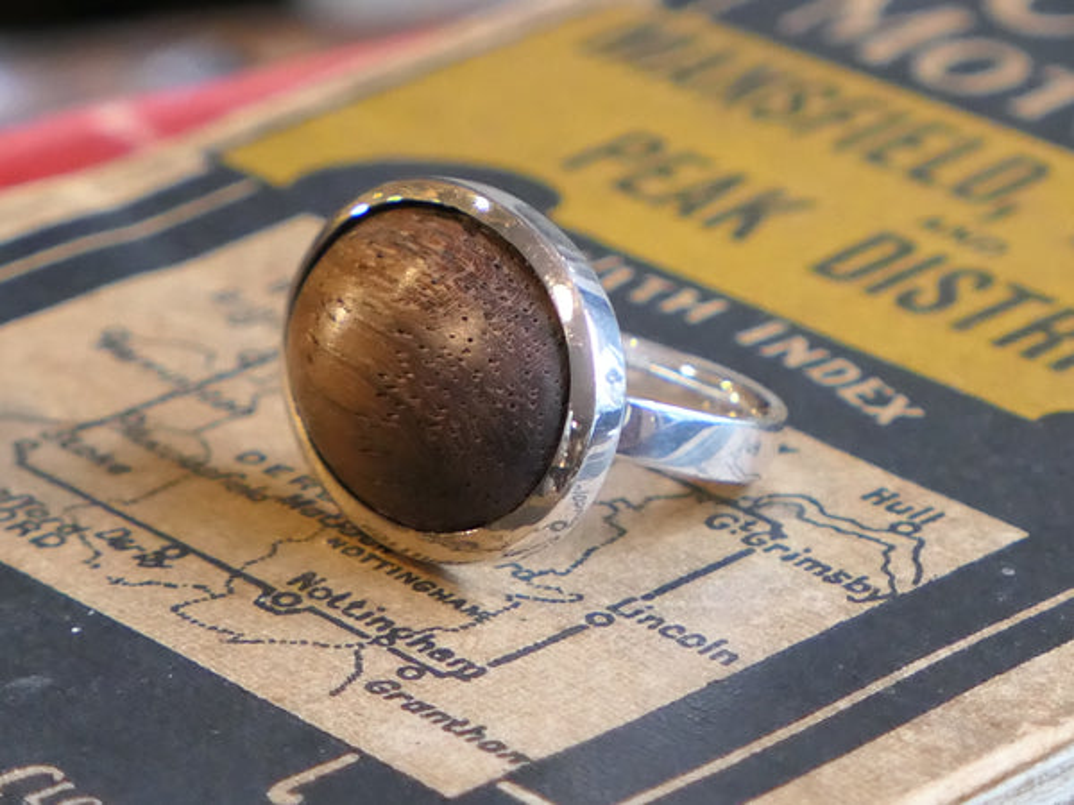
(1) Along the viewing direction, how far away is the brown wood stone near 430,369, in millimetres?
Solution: 161 mm
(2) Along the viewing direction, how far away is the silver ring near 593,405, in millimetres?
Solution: 162 mm
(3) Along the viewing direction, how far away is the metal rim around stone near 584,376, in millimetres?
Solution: 162 mm
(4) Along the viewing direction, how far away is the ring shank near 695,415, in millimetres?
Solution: 172 mm
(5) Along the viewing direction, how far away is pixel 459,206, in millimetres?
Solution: 165 mm
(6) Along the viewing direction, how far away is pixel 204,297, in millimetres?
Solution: 204 mm
